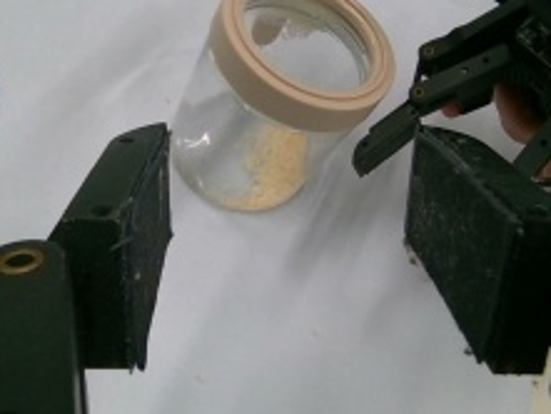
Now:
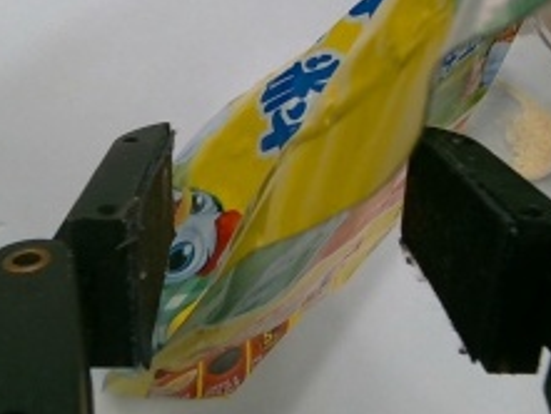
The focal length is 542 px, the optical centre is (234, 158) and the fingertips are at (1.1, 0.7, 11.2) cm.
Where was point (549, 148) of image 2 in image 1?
[293, 165]
